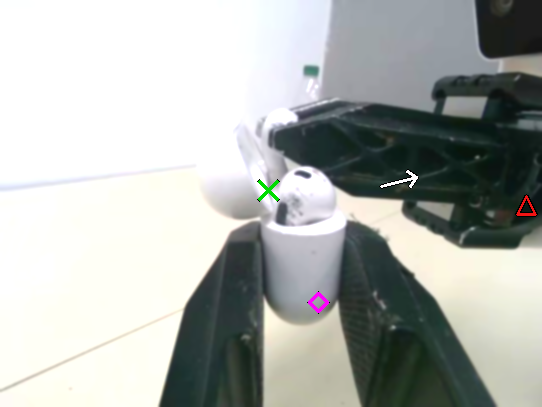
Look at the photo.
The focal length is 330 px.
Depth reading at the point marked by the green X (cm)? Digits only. 8.2
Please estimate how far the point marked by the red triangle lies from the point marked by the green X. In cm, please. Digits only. 8.9
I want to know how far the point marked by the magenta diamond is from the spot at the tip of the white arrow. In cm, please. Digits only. 4.7
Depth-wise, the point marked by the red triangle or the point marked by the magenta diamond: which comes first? point marked by the magenta diamond
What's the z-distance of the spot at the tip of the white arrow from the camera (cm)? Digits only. 9.7
